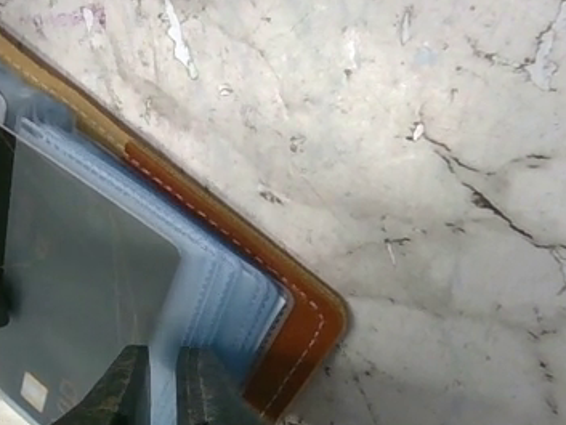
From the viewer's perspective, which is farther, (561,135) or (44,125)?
(44,125)

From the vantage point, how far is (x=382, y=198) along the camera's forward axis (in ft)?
0.400

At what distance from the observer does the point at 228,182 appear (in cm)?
13.8

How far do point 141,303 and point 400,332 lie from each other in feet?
0.179

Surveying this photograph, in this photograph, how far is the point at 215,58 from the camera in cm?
13.1

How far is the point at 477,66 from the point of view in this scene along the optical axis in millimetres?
108

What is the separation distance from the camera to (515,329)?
0.116m

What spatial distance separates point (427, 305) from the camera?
12.3cm

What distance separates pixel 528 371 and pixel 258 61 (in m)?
0.070

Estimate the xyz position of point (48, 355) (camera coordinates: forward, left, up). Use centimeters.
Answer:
(16.8, 5.9, -3.6)

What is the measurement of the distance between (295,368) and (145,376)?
3.0 cm

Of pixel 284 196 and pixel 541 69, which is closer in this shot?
pixel 541 69

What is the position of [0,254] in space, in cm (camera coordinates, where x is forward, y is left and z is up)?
(16.4, 7.0, -1.0)

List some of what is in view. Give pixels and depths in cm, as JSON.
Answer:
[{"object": "grey card", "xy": [84, 278], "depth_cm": 15.2}]

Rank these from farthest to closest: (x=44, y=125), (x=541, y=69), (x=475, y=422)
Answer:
(x=44, y=125) → (x=475, y=422) → (x=541, y=69)

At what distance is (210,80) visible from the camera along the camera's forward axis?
0.133 meters

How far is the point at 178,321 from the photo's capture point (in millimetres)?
143

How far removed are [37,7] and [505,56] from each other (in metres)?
0.099
